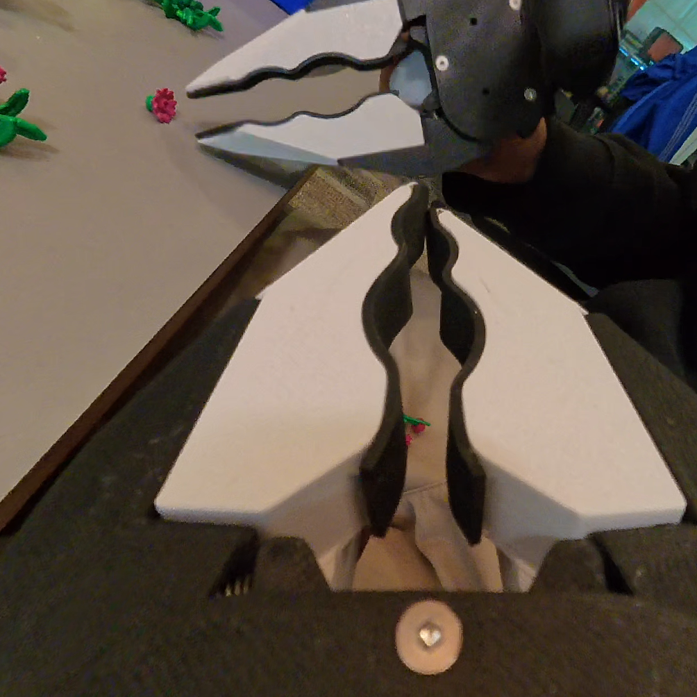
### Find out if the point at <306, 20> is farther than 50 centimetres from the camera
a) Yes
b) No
b

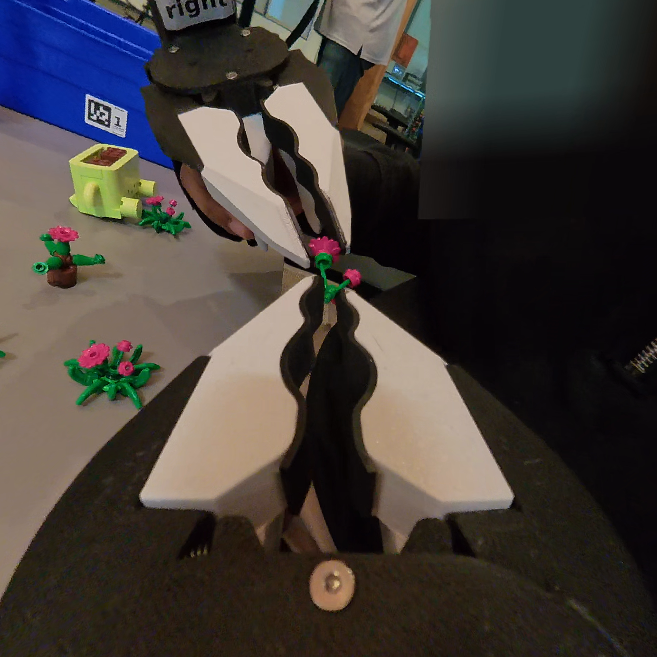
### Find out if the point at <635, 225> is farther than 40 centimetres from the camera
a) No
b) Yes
a

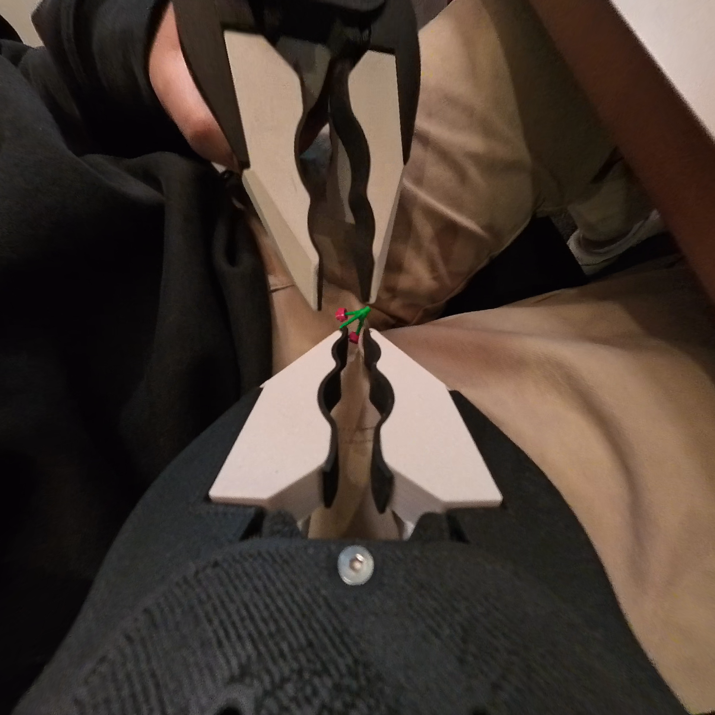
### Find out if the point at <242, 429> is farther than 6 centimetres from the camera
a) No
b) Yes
b

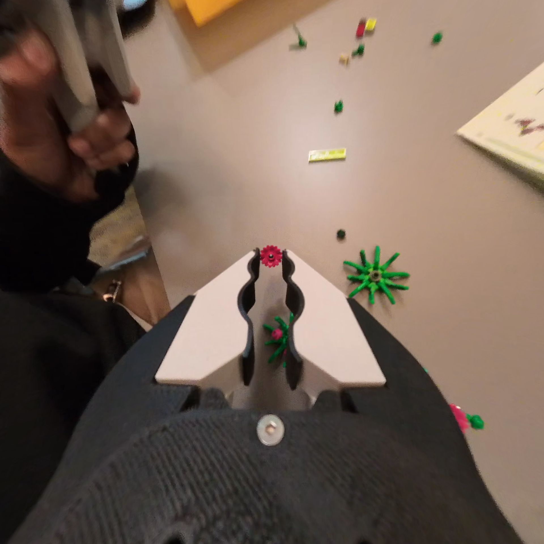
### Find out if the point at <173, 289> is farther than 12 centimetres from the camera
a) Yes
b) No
a

